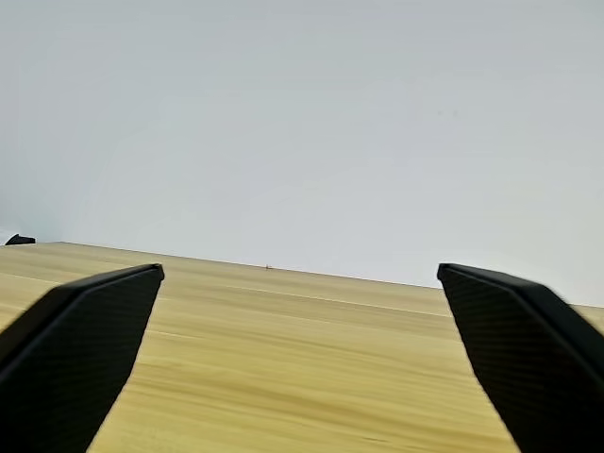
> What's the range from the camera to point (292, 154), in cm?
roughly 76.1 cm
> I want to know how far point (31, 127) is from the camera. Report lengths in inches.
roughly 35.0 in
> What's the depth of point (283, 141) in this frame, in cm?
roughly 75.9 cm
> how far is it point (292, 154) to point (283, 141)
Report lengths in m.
roughly 0.041 m
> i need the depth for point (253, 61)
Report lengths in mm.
roughly 738 mm
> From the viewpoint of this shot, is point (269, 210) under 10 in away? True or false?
false
